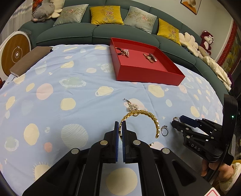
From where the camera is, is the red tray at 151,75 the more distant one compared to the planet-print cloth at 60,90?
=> yes
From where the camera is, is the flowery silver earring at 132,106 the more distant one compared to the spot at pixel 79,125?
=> yes
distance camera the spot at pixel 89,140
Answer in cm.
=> 14.1 cm
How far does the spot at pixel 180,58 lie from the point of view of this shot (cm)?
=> 90.5 cm
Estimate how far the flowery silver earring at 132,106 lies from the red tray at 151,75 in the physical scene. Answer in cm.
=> 10.9 cm
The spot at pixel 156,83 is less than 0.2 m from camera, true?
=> no
